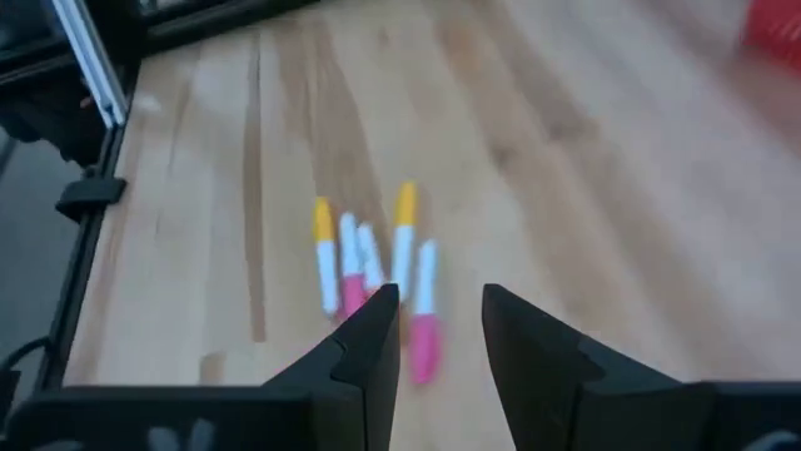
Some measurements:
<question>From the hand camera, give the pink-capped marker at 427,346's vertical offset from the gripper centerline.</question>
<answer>Down 8.6 cm</answer>
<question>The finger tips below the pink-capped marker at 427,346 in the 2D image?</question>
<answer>No</answer>
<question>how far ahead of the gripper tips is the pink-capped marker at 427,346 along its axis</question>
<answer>Approx. 9.3 cm</answer>
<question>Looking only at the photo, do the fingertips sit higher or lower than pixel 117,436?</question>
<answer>Higher</answer>
